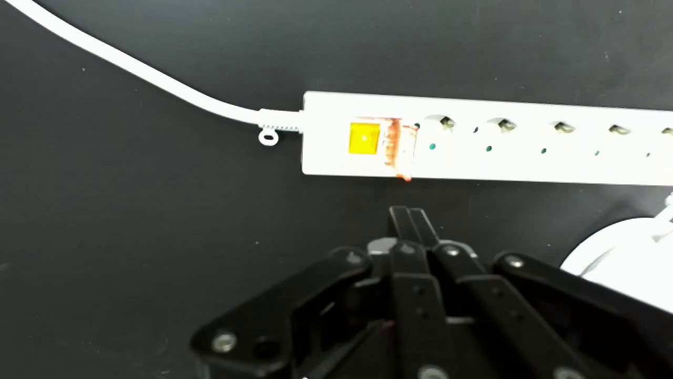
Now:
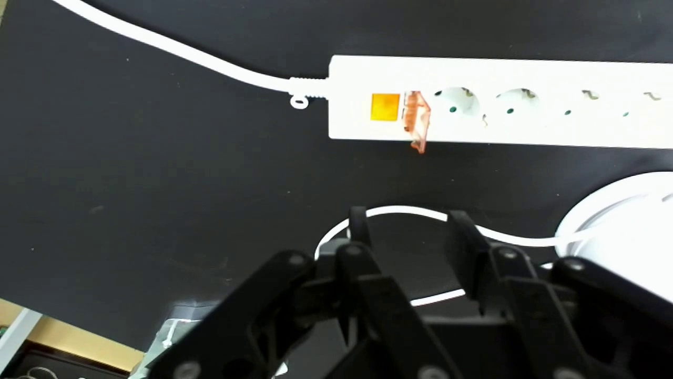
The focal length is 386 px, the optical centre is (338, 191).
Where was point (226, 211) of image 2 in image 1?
[171, 277]
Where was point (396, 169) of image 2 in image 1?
[373, 219]
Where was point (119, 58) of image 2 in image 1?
[63, 81]
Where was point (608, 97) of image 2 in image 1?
[581, 130]
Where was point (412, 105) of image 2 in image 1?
[393, 136]
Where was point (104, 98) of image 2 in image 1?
[36, 129]
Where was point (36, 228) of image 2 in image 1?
out of view
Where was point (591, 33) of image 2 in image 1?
[554, 75]
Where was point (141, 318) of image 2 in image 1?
out of view
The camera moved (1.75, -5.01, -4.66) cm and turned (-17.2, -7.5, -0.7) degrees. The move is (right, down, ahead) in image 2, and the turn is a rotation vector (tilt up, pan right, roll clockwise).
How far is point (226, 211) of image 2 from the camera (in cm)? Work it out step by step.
In image 1: (171, 277)
Lens distortion: small
Without the rotation = (171, 277) rotated by (17.2, 7.5, 0.7) degrees = (231, 157)
Shift in y = 157 - 211 = -54 px
Pixels from centre = 157 - 191 = -34 px
Depth = (focal length * move down - pixels from centre * move ahead) / shift = (386 * (-5.01) - (-34) * (-4.66)) / (-54) = (-1933.86 - 158.44) / (-54) = -2092.3 / (-54) = 38.7 cm
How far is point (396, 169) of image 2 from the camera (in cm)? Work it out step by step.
In image 1: (373, 219)
Lens distortion: small
Without the rotation = (373, 219) rotated by (17.2, 7.5, 0.7) degrees = (427, 101)
Shift in y = 101 - 169 = -68 px
Pixels from centre = 101 - 191 = -90 px
Depth = (focal length * move down - pixels from centre * move ahead) / shift = (386 * (-5.01) - (-90) * (-4.66)) / (-68) = (-1933.86 - 419.4) / (-68) = -2353.26 / (-68) = 34.6 cm
